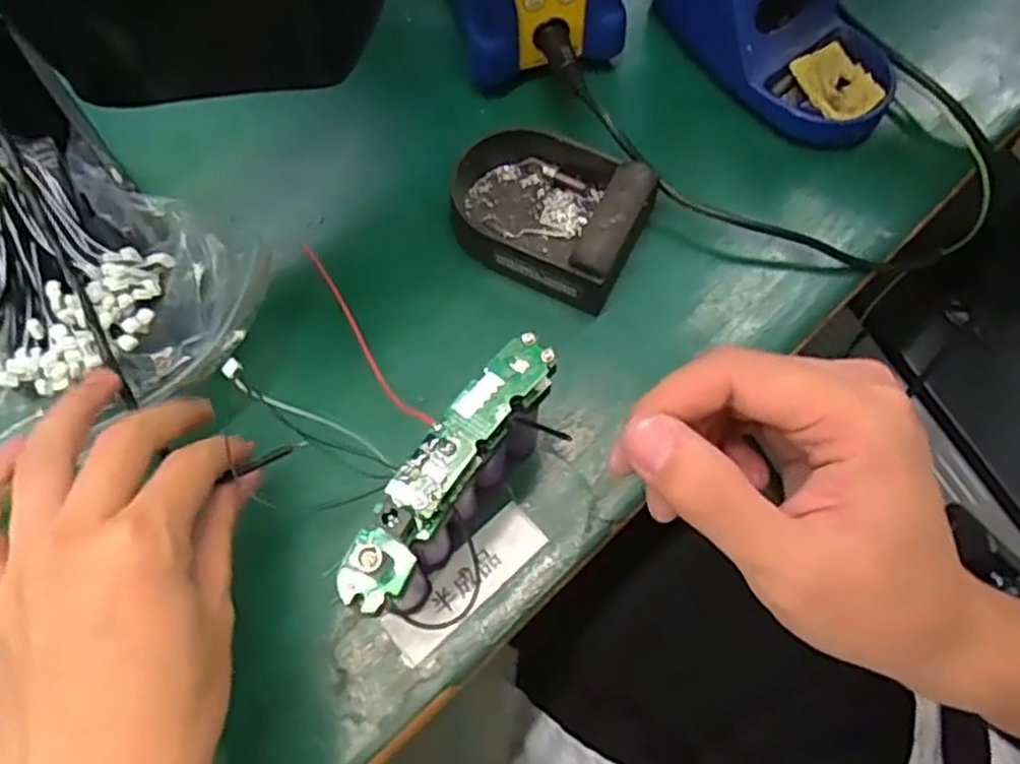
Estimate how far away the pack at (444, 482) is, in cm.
31.0
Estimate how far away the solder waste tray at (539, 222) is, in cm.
39.7
